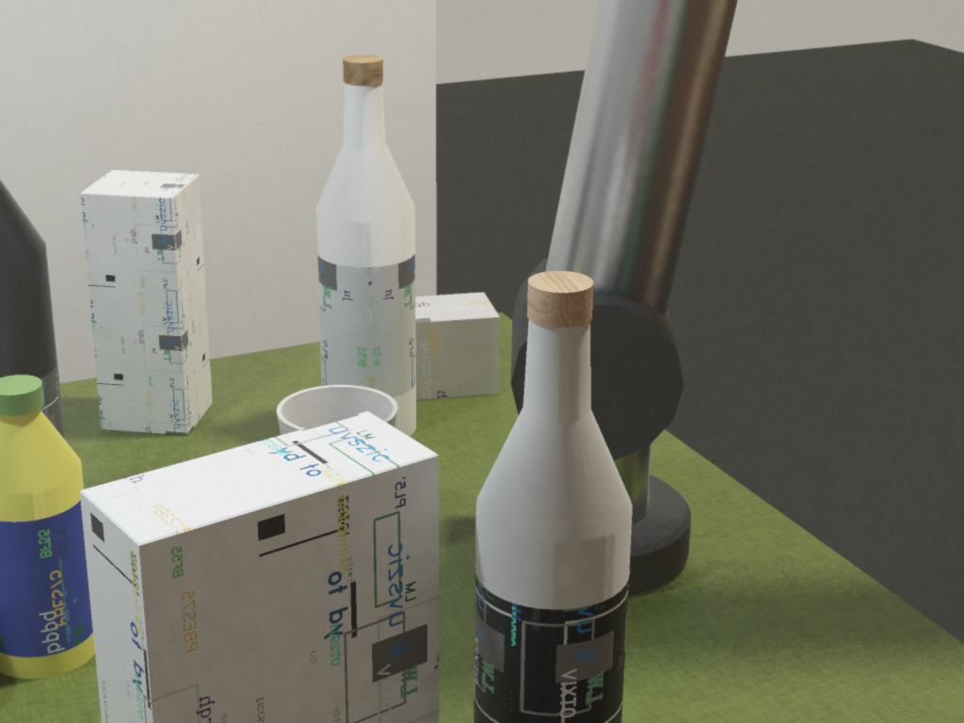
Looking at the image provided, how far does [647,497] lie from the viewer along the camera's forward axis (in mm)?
1100

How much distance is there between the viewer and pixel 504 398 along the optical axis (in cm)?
137.0

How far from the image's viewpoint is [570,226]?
1013mm

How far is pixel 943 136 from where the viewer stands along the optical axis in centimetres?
539.7

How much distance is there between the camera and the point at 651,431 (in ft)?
3.370

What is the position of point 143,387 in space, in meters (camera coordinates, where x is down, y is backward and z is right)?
(0.021, -1.283, -0.270)

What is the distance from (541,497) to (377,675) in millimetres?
130

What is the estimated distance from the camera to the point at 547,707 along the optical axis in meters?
0.784

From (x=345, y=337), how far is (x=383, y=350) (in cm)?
3.2

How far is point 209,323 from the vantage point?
1.631 m

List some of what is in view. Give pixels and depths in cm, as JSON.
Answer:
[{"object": "box", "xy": [148, 300], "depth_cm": 125.4}]

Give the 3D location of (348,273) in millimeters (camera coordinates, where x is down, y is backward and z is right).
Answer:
(-67, -1226, -101)

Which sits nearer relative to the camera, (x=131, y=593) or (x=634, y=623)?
(x=131, y=593)

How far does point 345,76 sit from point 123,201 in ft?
0.642

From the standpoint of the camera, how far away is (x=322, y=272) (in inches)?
48.99

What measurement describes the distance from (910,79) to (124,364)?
541.4cm

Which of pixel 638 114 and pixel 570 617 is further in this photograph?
pixel 638 114

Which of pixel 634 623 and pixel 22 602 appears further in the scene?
pixel 634 623
